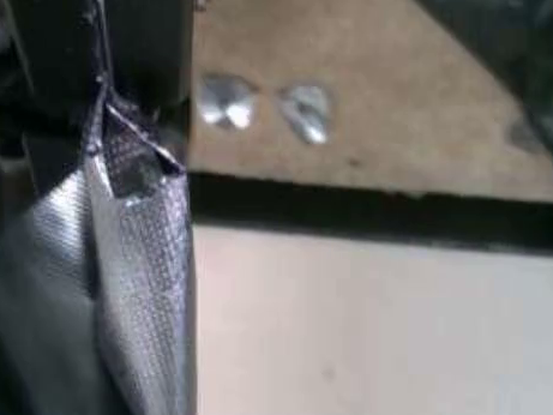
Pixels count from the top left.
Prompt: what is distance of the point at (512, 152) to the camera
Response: 24.6 inches.

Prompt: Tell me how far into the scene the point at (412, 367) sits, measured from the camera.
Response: 22.9 inches.

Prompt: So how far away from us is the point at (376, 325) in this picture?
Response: 23.5 inches.

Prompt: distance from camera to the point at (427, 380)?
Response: 22.7 inches.

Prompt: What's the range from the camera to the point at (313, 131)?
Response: 23.4 inches.

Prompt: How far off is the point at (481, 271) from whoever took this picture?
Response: 25.2 inches.

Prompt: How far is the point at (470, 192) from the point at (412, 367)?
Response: 6.5 inches.

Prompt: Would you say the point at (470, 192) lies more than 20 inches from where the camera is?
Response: Yes.

